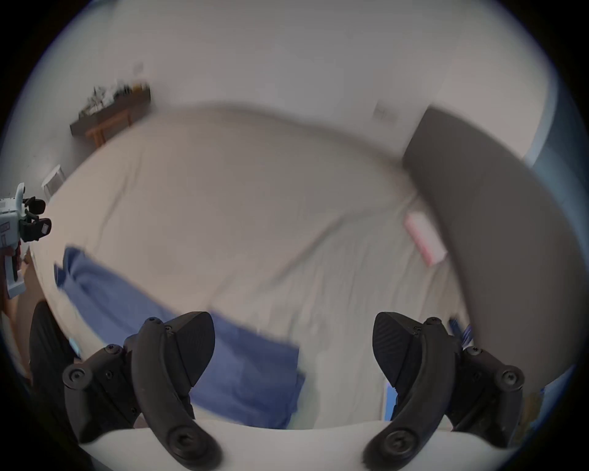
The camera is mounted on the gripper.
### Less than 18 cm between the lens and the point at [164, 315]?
No

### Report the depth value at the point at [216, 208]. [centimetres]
43.9

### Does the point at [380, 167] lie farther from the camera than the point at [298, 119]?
No

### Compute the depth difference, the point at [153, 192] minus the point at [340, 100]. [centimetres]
-47.8

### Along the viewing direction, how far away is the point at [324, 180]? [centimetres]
62.0

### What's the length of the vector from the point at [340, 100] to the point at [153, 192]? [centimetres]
117.3

